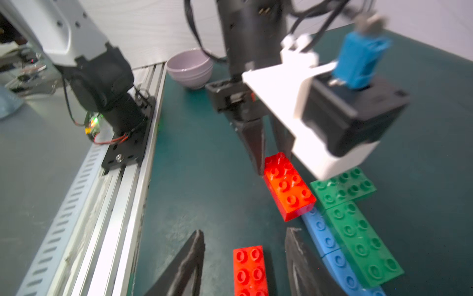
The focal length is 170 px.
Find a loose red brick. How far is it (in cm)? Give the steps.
Position in the image: (249, 269)
Edge pixels: (233, 272), (265, 270)
Apparent size = √((265 - 233)² + (272 - 270)²) = 32 px
Actual size ≈ 3.3 cm
Depth = focal length · actual size / apparent size = 170 · 3.3 / 32 = 17.5 cm
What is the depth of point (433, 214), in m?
0.21
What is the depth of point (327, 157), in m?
0.09
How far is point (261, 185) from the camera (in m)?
0.25
